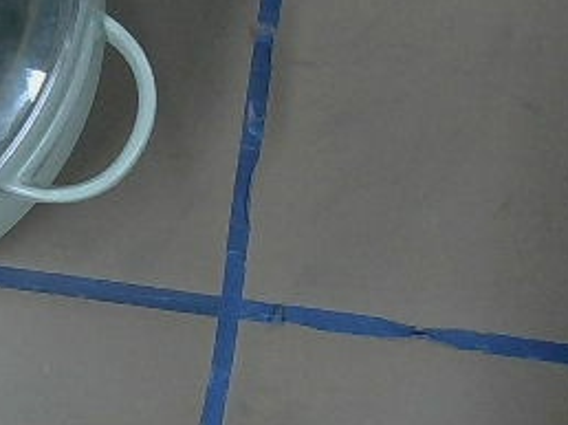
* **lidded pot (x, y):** column 56, row 84
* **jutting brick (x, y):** no jutting brick in view
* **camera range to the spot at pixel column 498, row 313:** 19.8 in
